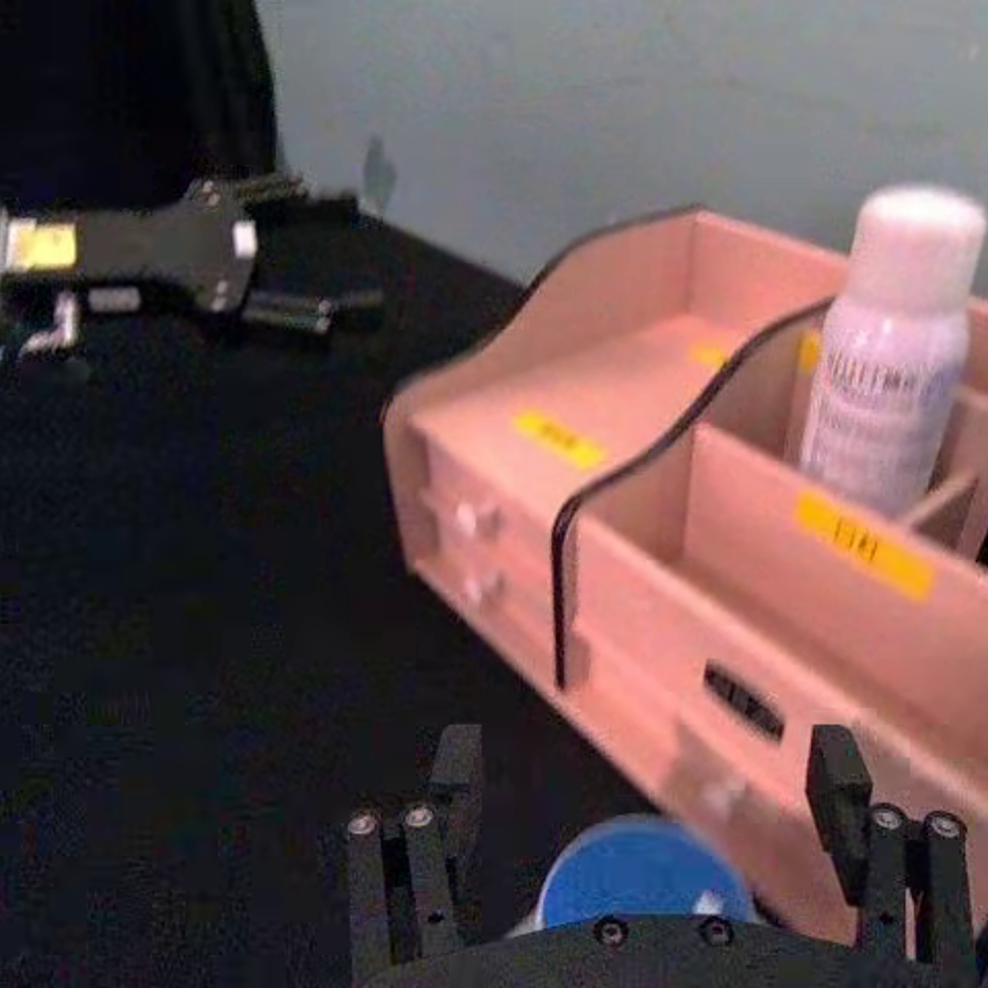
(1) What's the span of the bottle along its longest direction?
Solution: approx. 9.8 centimetres
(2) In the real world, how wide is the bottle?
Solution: approx. 4.2 centimetres
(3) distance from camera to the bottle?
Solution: approx. 23.6 centimetres
